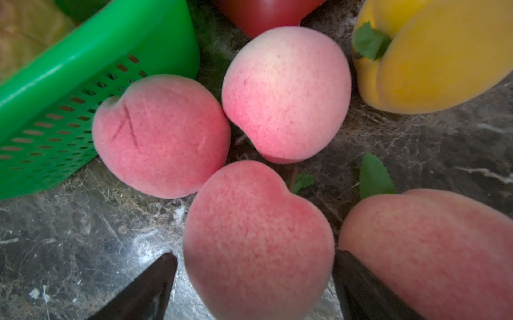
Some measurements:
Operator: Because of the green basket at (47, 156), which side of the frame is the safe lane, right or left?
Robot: Right
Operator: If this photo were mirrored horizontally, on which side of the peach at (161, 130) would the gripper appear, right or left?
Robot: Left
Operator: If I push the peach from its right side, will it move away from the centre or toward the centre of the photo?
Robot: Away from the centre
